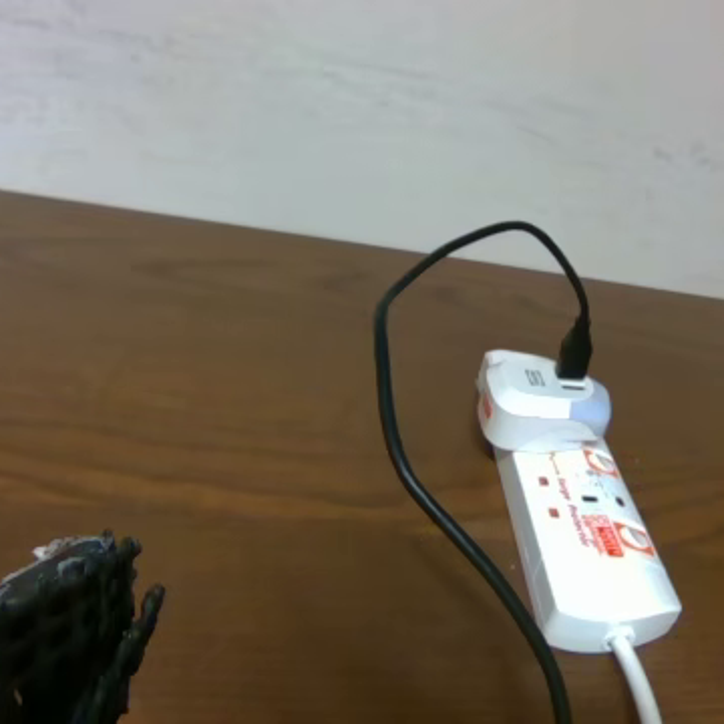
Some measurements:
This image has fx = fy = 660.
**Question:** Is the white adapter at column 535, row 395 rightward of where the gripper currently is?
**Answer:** yep

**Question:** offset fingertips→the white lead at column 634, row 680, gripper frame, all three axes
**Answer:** right by 71 millimetres, then down by 142 millimetres, then forward by 102 millimetres

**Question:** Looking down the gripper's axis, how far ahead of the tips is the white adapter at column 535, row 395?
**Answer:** 240 millimetres

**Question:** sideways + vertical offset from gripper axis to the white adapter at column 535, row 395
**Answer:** right by 46 millimetres, then down by 92 millimetres

